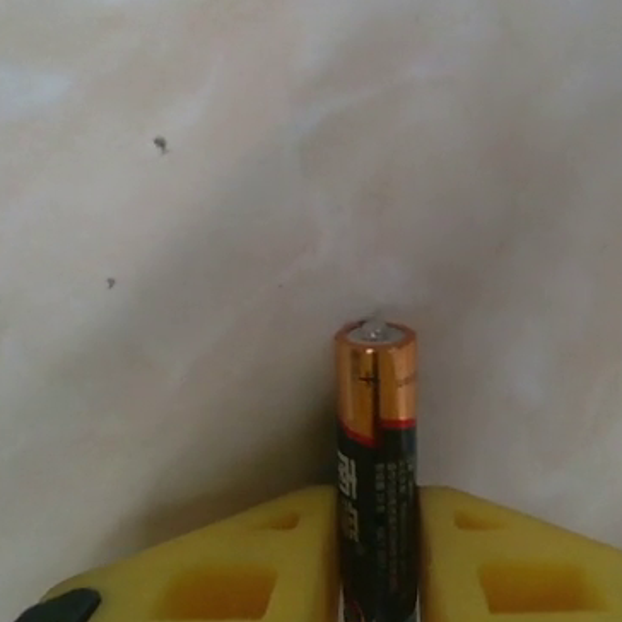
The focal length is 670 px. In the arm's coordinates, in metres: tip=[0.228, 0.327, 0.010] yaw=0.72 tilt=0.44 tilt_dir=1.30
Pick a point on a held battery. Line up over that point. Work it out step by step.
Held battery: at (375, 433)
Where the gripper would land: (379, 521)
Error right in the picture ≈ -0.006 m
Error up in the picture ≈ 0.019 m
Picture right, in the arm's axes = (cos(yaw), sin(yaw)) = (cos(0.72), sin(0.72)) = (0.752, 0.659)
Picture up, in the arm's axes = (-sin(yaw), cos(yaw)) = (-0.659, 0.752)
Move = error right × picture right + error up × picture up = -0.006 × (0.752, 0.659) + 0.019 × (-0.659, 0.752) = (-0.017, 0.010) m
New position = tip + move = (0.228, 0.327) + (-0.017, 0.010) = (0.211, 0.337) m
Length of the move = √((-0.017)² + 0.010²) = 0.01972 m
Lined up to begin with (within 0.02 m)? 0.01972 < 0.02, so yes
